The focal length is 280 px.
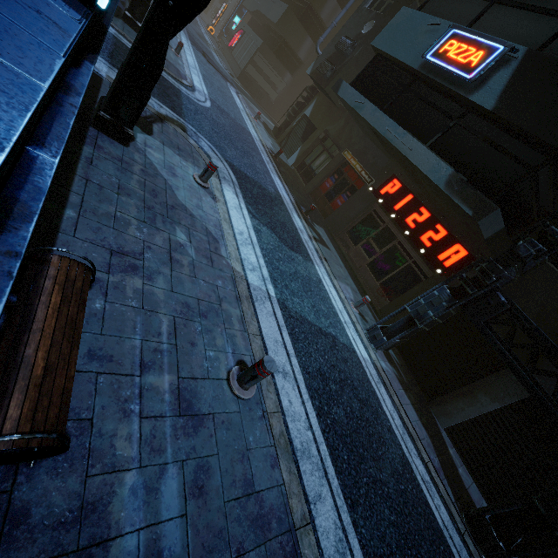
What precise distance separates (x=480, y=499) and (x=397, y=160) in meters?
11.0

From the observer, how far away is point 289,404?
4.29 metres

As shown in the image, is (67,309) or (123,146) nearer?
(67,309)

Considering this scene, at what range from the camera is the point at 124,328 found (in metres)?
3.10

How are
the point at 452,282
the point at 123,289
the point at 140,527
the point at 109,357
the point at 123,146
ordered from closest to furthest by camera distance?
the point at 140,527
the point at 109,357
the point at 123,289
the point at 123,146
the point at 452,282

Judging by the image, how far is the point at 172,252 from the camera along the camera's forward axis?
175 inches

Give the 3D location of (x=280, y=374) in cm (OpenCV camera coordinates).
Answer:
(2, 156, 457)

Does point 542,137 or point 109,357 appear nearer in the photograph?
point 109,357

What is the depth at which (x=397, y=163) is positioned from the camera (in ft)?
37.0

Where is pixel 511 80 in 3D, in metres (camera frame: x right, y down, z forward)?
(5.86, -5.00, 7.04)

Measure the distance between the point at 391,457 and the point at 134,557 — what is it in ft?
16.0

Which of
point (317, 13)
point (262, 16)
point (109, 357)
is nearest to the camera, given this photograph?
point (109, 357)

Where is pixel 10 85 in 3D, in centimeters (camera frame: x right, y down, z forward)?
(-115, -82, 119)

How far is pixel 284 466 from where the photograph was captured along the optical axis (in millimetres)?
3488

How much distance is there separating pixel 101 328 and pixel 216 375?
1457mm

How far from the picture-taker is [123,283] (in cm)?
344

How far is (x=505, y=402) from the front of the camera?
7.57 meters

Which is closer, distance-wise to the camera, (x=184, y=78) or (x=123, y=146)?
(x=123, y=146)

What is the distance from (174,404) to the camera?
9.80 ft

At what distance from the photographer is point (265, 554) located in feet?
8.95

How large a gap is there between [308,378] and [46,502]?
3.78 metres

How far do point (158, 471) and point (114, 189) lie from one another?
393 centimetres

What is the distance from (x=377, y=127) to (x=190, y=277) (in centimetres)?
870
